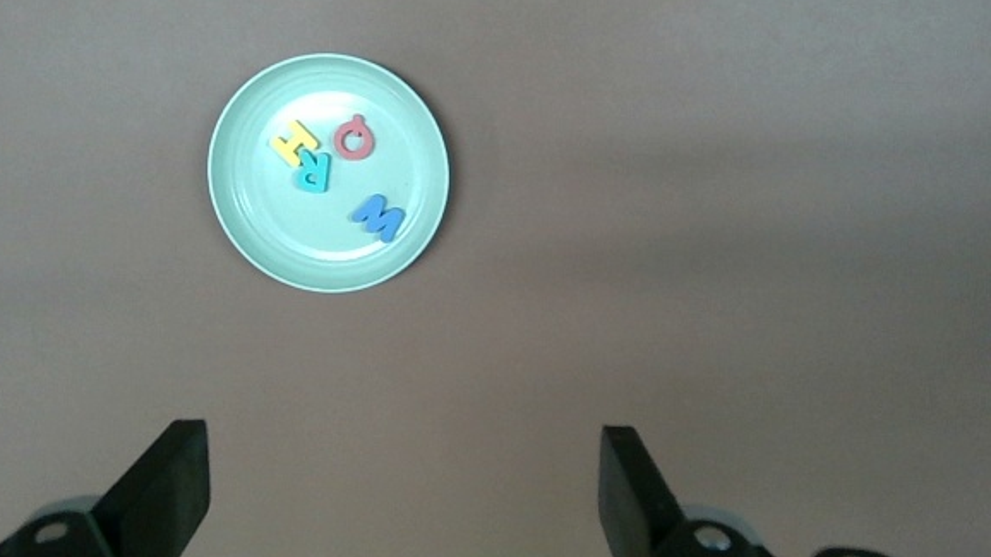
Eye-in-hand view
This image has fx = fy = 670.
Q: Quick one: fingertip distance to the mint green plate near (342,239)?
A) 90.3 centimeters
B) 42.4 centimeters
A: B) 42.4 centimeters
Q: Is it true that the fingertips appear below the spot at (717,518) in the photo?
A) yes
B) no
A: B) no
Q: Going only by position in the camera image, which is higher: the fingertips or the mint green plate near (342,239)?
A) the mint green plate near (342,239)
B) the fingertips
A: A) the mint green plate near (342,239)
